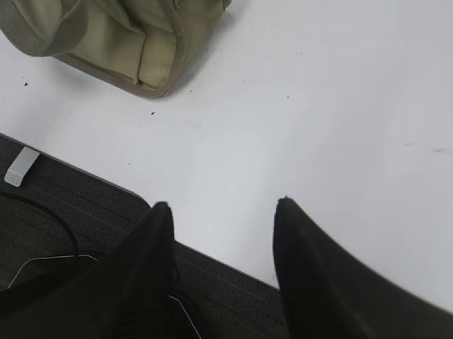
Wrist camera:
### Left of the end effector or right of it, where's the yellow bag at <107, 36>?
Left.

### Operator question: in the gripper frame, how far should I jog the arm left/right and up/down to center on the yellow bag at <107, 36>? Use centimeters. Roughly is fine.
Left: 11 cm, up: 4 cm.

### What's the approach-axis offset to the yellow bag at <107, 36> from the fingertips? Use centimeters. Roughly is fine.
About 26 cm.

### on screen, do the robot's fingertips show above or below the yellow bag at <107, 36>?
Below.

